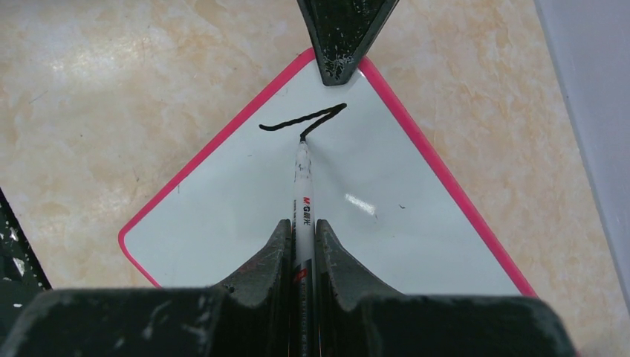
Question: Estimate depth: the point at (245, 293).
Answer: 64 millimeters

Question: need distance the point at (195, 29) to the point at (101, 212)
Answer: 211 millimeters

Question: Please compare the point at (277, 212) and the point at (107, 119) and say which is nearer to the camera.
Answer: the point at (277, 212)

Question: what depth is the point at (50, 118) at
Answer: 302 millimeters

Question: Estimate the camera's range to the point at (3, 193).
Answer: 292 millimeters

